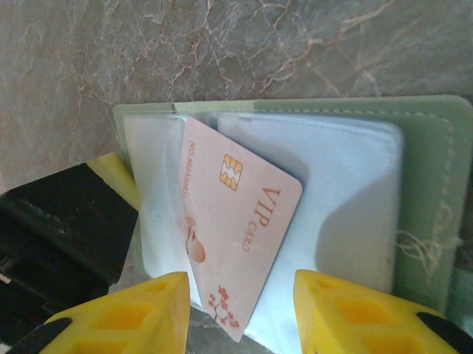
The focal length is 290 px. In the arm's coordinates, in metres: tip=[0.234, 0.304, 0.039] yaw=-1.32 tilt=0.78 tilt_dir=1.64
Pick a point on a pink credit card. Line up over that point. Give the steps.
Pink credit card: at (240, 199)
Spot straight below the gripper: (276, 258)
Gap right in the picture ≈ -0.017 m
Gap up in the picture ≈ 0.019 m
Picture right, in the arm's axes = (cos(yaw), sin(yaw)) = (cos(-1.32), sin(-1.32)) = (0.248, -0.969)
Picture up, in the arm's axes = (-sin(yaw), cos(yaw)) = (0.969, 0.248)
Move = gap right × picture right + gap up × picture up = -0.017 × (0.248, -0.969) + 0.019 × (0.969, 0.248) = (0.014, 0.021) m
Goal = tip + move = (0.234, 0.304) + (0.014, 0.021) = (0.248, 0.325) m
Distance to move = √(0.014² + 0.021²) = 0.025 m
Lined up to begin with (within 0.02 m)? 0.025 ≥ 0.02, so no
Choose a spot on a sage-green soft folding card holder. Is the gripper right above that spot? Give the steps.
Sage-green soft folding card holder: at (436, 123)
Spot straight below the gripper: (276, 258)
Gap right in the picture ≈ 0.040 m
Gap up in the picture ≈ 0.053 m
Picture right, in the arm's axes = (cos(yaw), sin(yaw)) = (cos(-1.32), sin(-1.32)) = (0.248, -0.969)
Picture up, in the arm's axes = (-sin(yaw), cos(yaw)) = (0.969, 0.248)
Move = gap right × picture right + gap up × picture up = 0.040 × (0.248, -0.969) + 0.053 × (0.969, 0.248) = (0.061, -0.026) m
Goal = tip + move = (0.234, 0.304) + (0.061, -0.026) = (0.295, 0.278) m
Distance to move = √(0.061² + (-0.026)²) = 0.066 m
Lined up (within 0.02 m)? 0.066 ≥ 0.02, so no
